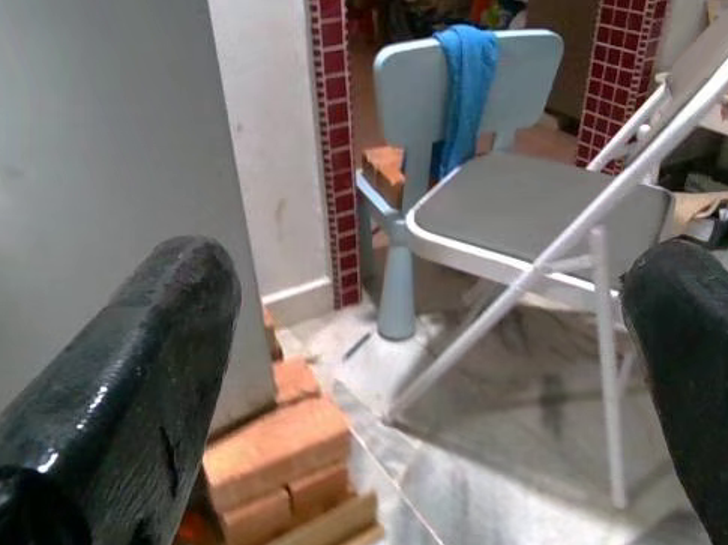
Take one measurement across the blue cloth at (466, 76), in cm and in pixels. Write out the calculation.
True span ≈ 23.9 cm
Edge pixels: (466, 26), (466, 159)
Apparent span = 159 - 26 = 133 px
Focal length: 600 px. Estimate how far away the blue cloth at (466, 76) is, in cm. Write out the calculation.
Distance from the camera = focal length × true span / apparent span = 600 × 23.9 / 133 = 107.8 cm
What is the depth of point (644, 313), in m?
0.094
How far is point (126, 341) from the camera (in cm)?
6.7
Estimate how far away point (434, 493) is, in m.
1.013
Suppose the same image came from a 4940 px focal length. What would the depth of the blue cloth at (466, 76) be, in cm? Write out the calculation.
Distance from the camera = focal length × true span / apparent span = 4940 × 23.9 / 133 = 887.7 cm
